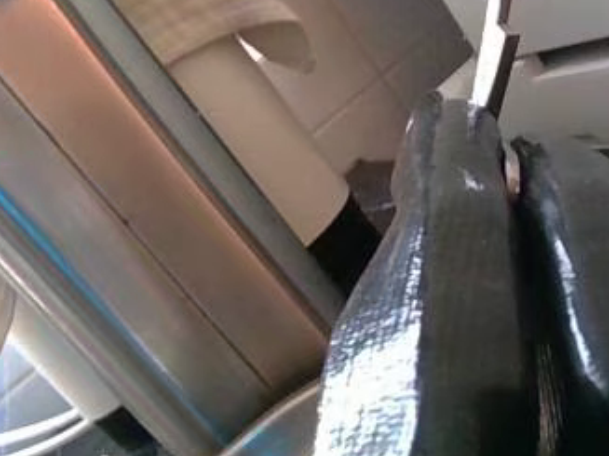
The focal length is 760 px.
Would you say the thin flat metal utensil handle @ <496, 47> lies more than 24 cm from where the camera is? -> no
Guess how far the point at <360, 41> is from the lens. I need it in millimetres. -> ~562 mm
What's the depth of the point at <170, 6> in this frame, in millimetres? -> ~382 mm
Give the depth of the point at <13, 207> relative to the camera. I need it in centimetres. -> ~30.3 cm
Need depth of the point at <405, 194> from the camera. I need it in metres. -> ~0.075 m
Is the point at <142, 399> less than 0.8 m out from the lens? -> yes
